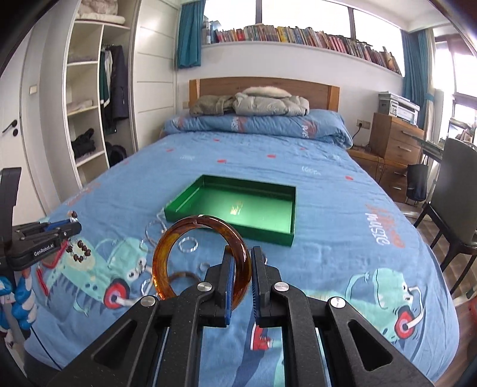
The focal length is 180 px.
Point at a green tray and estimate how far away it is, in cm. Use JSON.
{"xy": [259, 210], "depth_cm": 47.2}
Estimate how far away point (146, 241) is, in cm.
36.7
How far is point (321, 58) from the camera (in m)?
1.30
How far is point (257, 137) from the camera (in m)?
1.25
